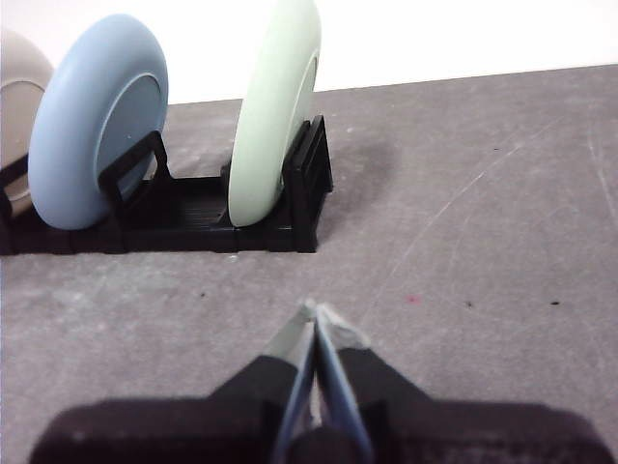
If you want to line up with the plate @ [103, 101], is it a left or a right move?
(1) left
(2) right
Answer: 1
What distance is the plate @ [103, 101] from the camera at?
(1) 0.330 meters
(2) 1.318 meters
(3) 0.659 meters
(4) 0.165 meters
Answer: 1
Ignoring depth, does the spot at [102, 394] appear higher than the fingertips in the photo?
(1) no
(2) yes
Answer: 1
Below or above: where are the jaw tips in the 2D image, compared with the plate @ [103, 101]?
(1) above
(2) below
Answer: 2
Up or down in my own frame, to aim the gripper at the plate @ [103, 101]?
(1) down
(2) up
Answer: 2
